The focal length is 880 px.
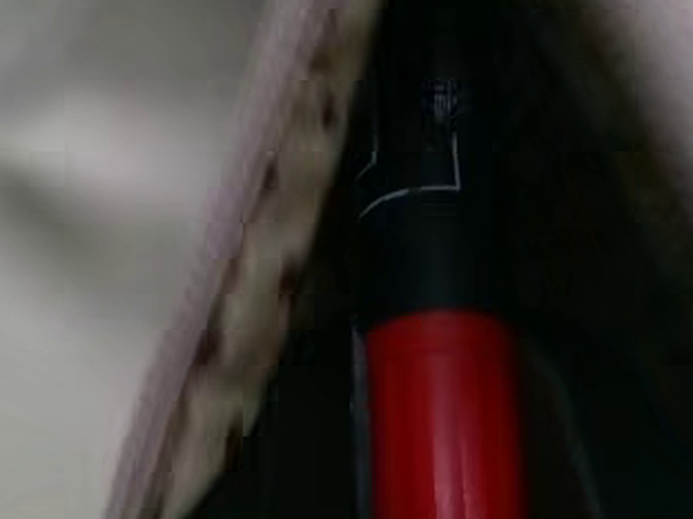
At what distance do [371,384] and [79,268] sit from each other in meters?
0.06

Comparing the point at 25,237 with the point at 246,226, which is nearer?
the point at 246,226

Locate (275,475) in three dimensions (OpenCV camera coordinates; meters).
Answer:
(-0.005, 0.015, 0.063)

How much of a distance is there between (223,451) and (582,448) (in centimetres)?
2.6

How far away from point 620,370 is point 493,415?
0.034 ft

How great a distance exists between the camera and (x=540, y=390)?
0.222 feet

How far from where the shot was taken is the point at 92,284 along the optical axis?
0.12m

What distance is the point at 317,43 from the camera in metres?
0.07

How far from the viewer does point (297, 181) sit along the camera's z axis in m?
0.07

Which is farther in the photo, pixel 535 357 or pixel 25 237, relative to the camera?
pixel 25 237

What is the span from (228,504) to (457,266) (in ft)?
0.09

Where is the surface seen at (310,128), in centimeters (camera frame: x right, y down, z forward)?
(-0.3, -1.1, 7.4)

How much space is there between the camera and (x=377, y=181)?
0.08m

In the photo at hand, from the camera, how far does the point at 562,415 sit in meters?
0.06

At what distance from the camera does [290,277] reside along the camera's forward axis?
0.236ft

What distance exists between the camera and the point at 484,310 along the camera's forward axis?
7.4 centimetres

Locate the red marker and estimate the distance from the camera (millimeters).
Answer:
(440,480), 67 millimeters
